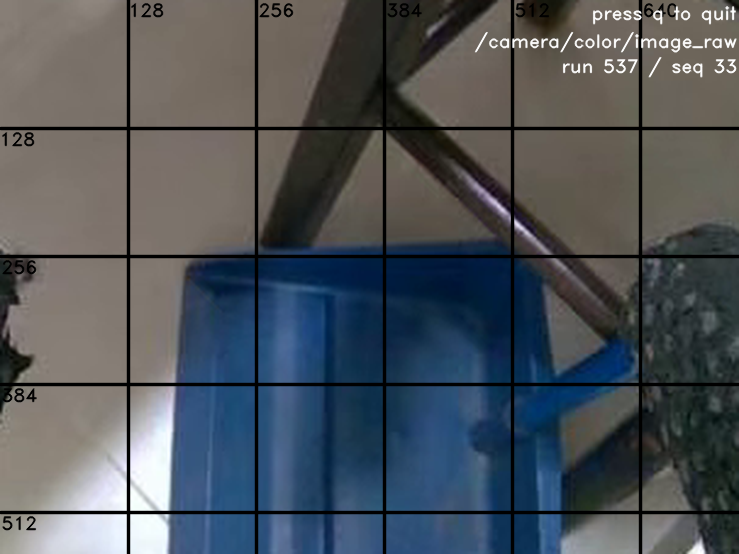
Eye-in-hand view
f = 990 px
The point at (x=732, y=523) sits 3 in from the camera.
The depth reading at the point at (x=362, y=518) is 30 in.
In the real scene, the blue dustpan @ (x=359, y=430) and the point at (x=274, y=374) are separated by 3 in, point to point.
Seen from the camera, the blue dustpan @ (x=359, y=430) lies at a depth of 31 in.
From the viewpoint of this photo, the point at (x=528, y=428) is 25 in away.
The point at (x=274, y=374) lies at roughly 31 in from the camera.
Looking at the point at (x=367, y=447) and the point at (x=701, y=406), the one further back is the point at (x=367, y=447).
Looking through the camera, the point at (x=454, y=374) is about 32 in away.
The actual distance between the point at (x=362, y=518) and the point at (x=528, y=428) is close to 8 in.
